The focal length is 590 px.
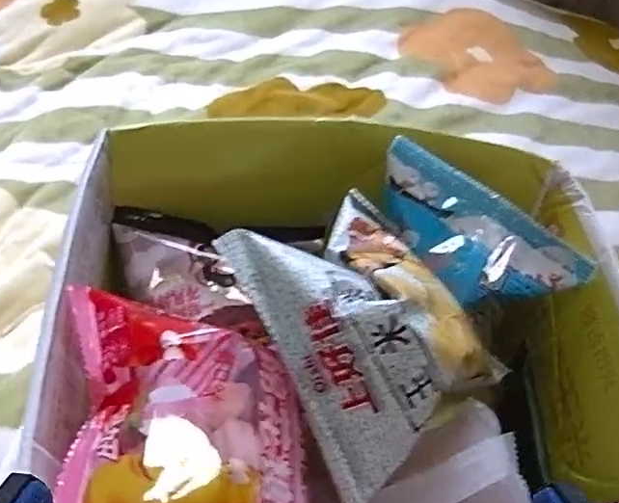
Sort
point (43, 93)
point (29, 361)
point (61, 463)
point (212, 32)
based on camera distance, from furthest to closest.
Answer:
point (212, 32) → point (43, 93) → point (29, 361) → point (61, 463)

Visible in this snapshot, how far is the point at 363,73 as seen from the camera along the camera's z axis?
0.89 meters

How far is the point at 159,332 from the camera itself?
20.2cm

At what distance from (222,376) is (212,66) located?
2.455 ft

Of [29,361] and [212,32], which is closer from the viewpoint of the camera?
[29,361]

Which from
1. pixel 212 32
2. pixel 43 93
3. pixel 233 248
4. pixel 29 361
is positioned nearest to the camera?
pixel 233 248

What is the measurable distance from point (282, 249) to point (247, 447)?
0.08m

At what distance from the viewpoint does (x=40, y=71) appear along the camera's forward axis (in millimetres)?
790

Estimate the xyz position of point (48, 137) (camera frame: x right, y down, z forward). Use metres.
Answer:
(-0.335, -0.155, 0.711)

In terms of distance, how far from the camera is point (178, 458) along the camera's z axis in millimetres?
174

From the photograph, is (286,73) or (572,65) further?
(572,65)

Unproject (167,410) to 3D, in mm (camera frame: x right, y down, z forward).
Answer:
(-46, 51, 182)

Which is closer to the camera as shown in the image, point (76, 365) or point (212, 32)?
point (76, 365)

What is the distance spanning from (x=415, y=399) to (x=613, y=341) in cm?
12.0

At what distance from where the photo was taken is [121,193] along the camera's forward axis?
280 mm

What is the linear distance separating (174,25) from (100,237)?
74.5 cm

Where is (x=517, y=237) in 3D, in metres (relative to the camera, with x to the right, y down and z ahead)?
(0.102, -0.009, 0.281)

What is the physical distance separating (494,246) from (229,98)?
0.60m

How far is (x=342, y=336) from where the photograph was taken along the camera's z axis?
20.9cm

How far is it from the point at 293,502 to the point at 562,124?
2.860 feet

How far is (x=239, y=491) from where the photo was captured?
176 mm

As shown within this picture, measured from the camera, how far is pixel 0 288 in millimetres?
555

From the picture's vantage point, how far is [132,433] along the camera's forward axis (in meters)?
0.18
